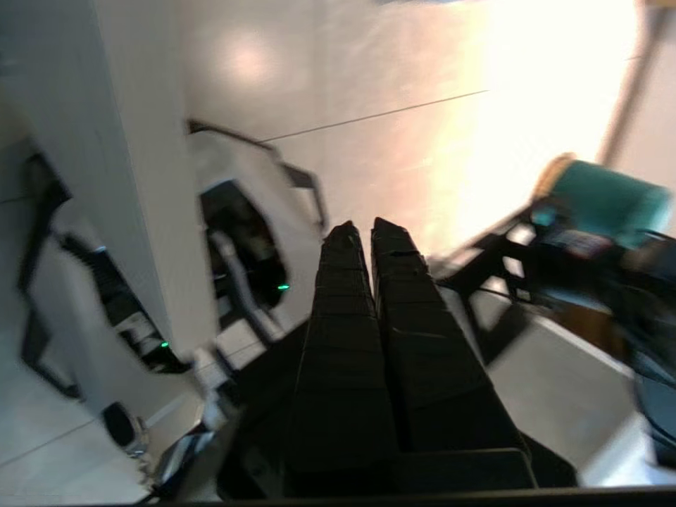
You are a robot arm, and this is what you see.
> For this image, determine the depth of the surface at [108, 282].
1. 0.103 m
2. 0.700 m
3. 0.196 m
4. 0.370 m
2.
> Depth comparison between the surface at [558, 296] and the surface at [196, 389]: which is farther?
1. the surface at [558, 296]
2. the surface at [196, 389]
2.
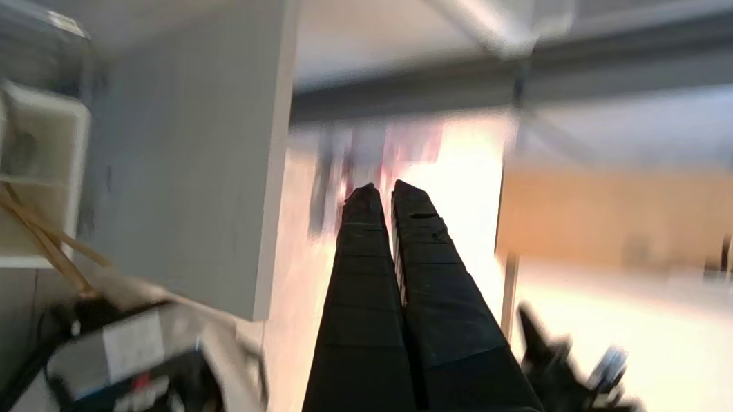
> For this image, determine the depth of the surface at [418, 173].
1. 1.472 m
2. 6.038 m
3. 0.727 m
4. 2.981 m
1.
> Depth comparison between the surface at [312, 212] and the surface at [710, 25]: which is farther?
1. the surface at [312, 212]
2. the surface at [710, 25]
1.
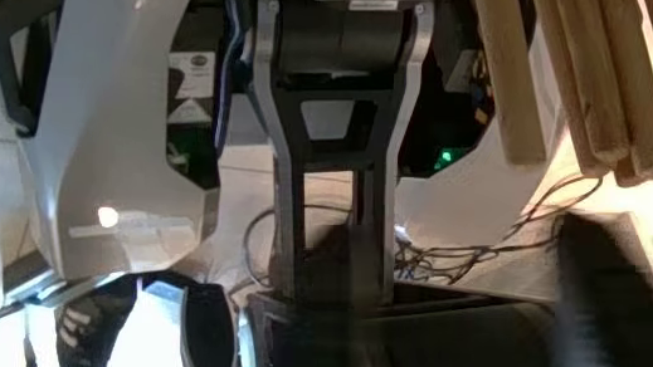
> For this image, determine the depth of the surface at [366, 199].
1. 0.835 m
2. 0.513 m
1.
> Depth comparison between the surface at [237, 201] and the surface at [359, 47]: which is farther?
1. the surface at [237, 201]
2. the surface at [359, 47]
1.
